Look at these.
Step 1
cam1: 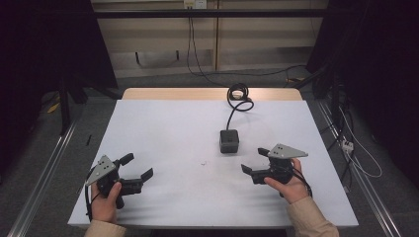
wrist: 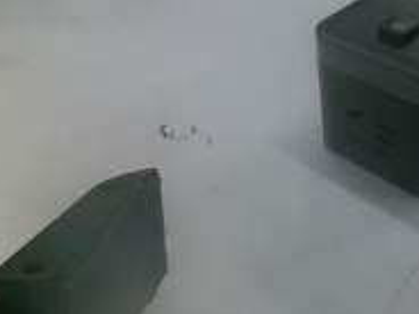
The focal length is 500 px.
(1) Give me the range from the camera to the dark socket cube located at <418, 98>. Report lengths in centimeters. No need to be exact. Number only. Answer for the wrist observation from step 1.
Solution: 15
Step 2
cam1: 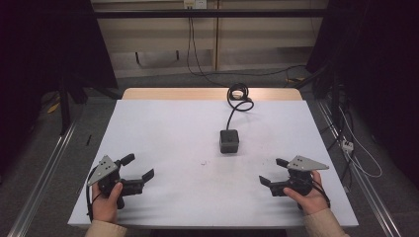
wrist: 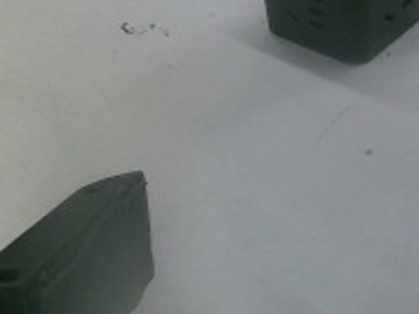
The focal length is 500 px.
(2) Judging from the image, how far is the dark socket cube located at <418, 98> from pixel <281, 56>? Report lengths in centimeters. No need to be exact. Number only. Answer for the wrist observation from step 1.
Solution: 13
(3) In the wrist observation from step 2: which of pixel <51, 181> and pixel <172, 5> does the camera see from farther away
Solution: pixel <172, 5>
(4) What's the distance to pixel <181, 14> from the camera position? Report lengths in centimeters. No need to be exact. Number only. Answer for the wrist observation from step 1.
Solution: 33
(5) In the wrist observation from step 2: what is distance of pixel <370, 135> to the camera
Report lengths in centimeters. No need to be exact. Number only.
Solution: 18
